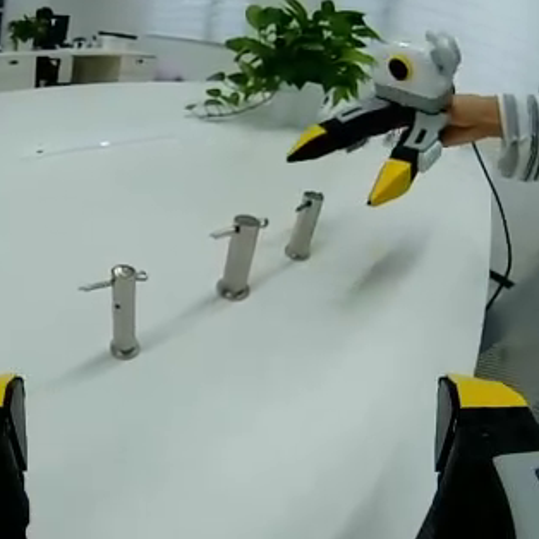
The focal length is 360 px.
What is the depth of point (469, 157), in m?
1.284
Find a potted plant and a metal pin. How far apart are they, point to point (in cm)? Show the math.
Potted plant: pixel (297, 48), depth: about 78.9 cm
Metal pin: pixel (297, 249), depth: about 34.7 cm
Gap across the image: about 45.6 cm
Depth gap = 78.9 - 34.7 = 44.2 cm
Total distance = sqrt(gap across the image^2 + depth gap^2) = sqrt(45.6^2 + 44.2^2) = 63.5 cm
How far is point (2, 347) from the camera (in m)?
0.192
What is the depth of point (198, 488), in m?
0.144
